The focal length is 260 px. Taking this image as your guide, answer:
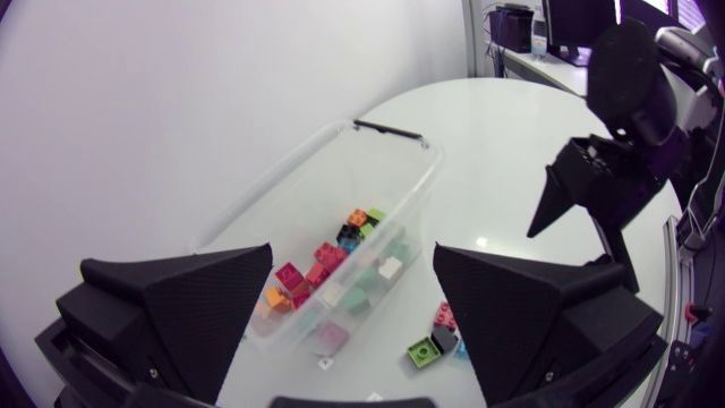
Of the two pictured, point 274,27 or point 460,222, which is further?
point 274,27

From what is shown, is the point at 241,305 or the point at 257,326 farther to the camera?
the point at 257,326

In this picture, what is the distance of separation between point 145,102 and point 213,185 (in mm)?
232

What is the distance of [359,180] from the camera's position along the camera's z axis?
426 millimetres

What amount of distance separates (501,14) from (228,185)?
1407 millimetres

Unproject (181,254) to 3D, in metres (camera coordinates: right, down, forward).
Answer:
(-0.380, 0.155, 0.469)

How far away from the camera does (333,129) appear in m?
0.378

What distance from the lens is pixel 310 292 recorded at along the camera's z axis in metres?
0.361

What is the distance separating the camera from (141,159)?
362 mm

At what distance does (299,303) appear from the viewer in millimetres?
339

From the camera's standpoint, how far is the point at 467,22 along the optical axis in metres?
0.705

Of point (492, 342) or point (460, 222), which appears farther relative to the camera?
point (460, 222)

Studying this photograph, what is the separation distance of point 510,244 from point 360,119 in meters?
0.545

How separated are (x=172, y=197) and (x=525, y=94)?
1019 mm

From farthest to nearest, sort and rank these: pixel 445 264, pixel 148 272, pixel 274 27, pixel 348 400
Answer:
pixel 274 27, pixel 348 400, pixel 445 264, pixel 148 272

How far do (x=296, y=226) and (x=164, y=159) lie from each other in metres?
0.303

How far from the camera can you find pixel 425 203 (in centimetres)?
31.0

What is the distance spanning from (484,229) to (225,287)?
0.405 m

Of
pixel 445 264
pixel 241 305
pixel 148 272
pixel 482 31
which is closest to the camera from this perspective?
pixel 148 272

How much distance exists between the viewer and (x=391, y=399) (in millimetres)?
230

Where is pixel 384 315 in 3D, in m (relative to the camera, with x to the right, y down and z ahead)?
(0.045, 0.181, 0.321)

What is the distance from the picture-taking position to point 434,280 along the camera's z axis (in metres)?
0.342

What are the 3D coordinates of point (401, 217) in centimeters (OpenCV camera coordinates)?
(4.5, 2.9, 23.0)
